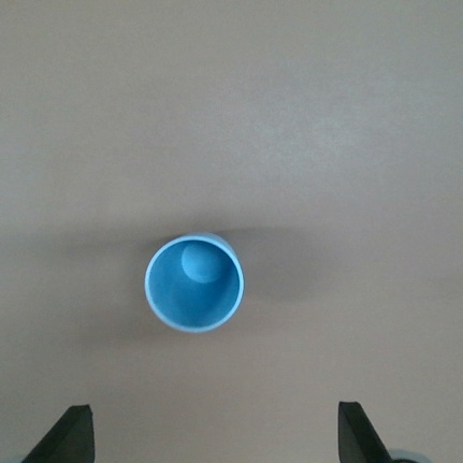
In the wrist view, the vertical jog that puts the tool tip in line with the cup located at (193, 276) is 1 cm up.
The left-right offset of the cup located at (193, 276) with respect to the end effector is 4 cm left.
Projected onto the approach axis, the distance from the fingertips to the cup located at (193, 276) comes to 27 cm.
